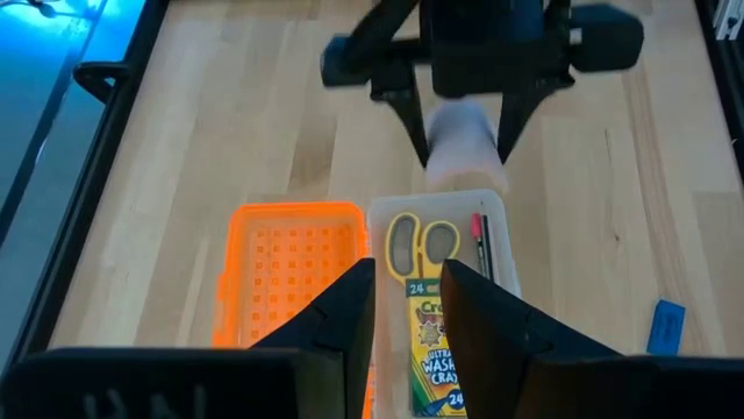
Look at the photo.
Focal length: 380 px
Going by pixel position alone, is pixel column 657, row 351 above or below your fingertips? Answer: below
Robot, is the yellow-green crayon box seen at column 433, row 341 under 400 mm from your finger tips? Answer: yes
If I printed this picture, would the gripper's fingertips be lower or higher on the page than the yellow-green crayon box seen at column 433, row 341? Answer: higher
